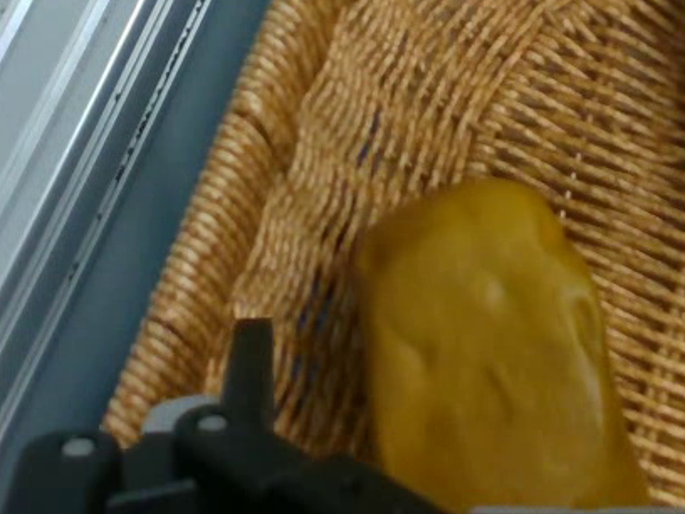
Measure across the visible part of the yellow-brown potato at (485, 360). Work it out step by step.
Physical size ≈ 5.1 cm
Edge pixels: (368, 391), (605, 330)
Size in pixels = √((605 − 368)² + (391 − 330)²) = 245 px
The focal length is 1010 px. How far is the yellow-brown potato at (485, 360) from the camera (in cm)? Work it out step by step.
Depth = focal length × physical size ÷ size in pixels = 1010 × 5.1 ÷ 245 = 21.0 cm
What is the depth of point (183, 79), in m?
0.40
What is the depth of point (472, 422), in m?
0.21
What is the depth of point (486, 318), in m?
0.21
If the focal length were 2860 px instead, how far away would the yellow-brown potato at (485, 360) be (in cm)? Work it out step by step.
Depth = focal length × physical size ÷ size in pixels = 2860 × 5.1 ÷ 245 = 59.5 cm
